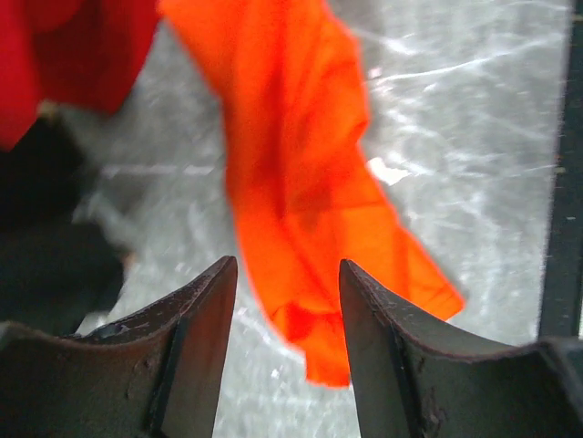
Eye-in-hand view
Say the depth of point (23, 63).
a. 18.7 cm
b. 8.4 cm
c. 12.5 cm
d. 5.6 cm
a

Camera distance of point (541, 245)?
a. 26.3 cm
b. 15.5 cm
a

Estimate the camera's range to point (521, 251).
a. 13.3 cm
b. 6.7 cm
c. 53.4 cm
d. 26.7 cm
d

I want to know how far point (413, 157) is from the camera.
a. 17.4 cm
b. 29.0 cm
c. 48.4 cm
b

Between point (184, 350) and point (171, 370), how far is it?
0.7 cm

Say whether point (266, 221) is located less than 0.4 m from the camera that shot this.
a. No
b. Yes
b

